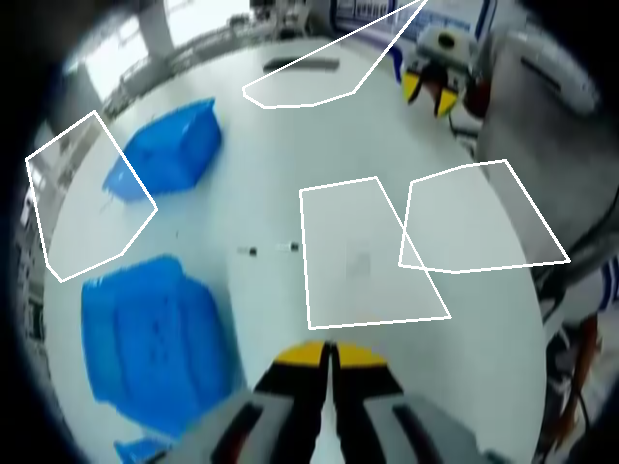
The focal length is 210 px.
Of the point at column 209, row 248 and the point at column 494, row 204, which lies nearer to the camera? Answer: point at column 209, row 248
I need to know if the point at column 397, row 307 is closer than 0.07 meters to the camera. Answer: no
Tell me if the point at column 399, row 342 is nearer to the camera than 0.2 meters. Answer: yes
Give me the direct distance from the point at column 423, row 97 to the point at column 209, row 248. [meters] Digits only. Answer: 0.436
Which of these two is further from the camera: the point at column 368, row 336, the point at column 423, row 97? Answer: point at column 423, row 97
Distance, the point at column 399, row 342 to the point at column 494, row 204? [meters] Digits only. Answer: 0.215
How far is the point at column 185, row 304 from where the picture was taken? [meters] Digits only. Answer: 0.104
